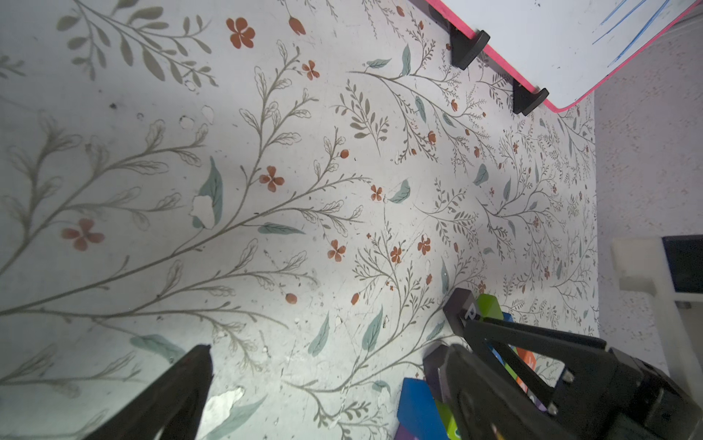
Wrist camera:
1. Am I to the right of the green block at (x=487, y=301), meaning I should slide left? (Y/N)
N
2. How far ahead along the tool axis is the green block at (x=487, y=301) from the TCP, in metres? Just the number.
0.130
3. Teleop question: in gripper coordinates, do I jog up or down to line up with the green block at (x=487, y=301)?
down
